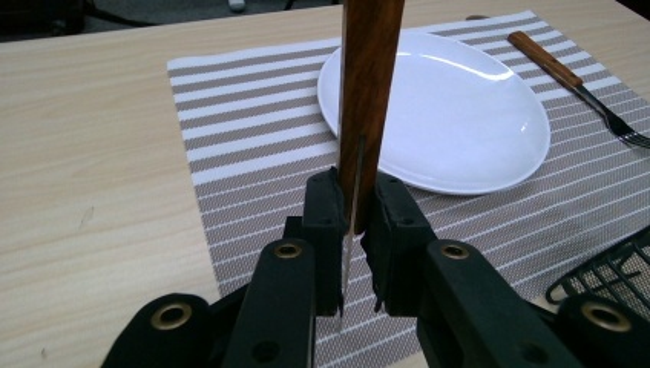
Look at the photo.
In this image, the depth of the point at (x=410, y=279) is roughly 8.1 cm.
Taking the point at (x=207, y=207) as the reference, the point at (x=328, y=42) is farther away by 12.8 cm.
The real-world distance between the point at (x=207, y=207) and the point at (x=535, y=98) is approximately 29.6 cm.
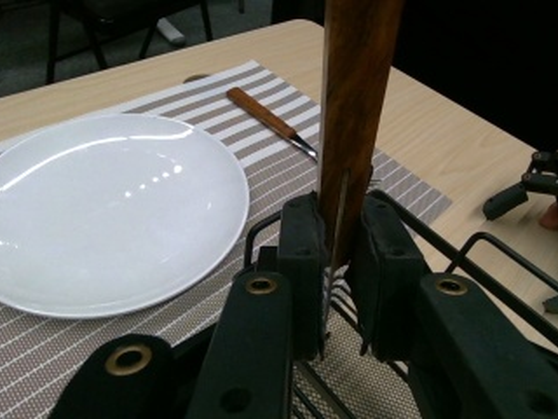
In this image, the depth of the point at (x=255, y=105) is roughly 40.4 cm.
Taking the point at (x=475, y=208) as the reference, the point at (x=211, y=70) is farther away by 11.2 cm.
The real-world distance between the point at (x=506, y=233) and the point at (x=485, y=325) is approximately 32.6 cm.
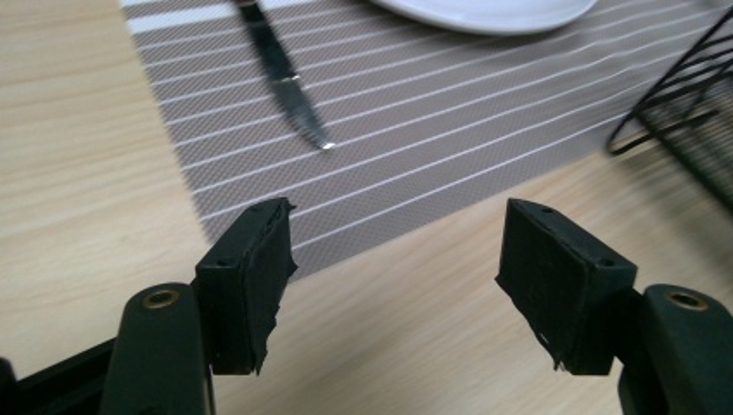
In this image, the depth of the point at (x=170, y=322) is roughly 6.1 cm.
Taking the point at (x=329, y=277) as the reference, the point at (x=244, y=80) is farther away by 4.1 cm.
The real-world distance between the point at (x=127, y=168) and the point at (x=170, y=322) is approximately 11.7 cm.
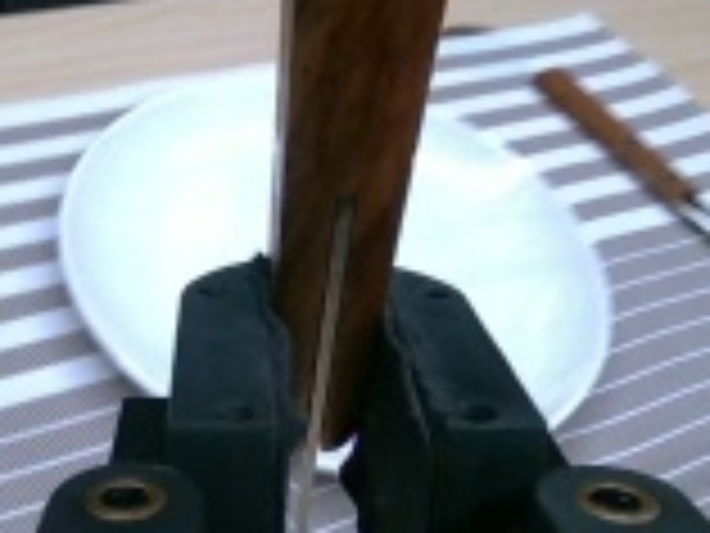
In this image, the depth of the point at (x=52, y=187) is roughly 37.2 cm.
Taking the point at (x=563, y=417) as the reference, the point at (x=621, y=101) is farther away by 18.1 cm.
The real-world distance between the point at (x=52, y=187) and the point at (x=101, y=228) is approximately 4.1 cm.
